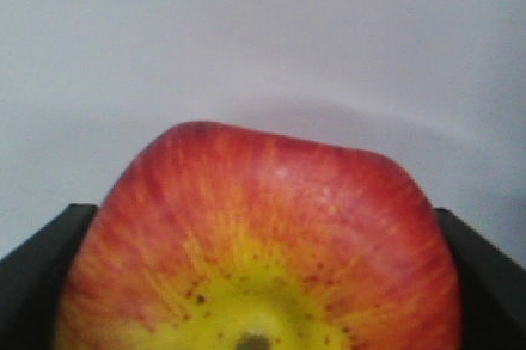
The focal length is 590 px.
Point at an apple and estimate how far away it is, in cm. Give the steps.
Pixel: (254, 266)
Endpoints: (72, 264), (453, 264)
Size in the image = 453 - 72 = 381 px
Real size ≈ 6.1 cm
Depth = focal length · real size / size in the image = 590 · 6.1 / 381 = 9.4 cm
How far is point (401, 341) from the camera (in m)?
0.09
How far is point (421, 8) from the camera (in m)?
0.13
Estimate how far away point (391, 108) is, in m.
0.14
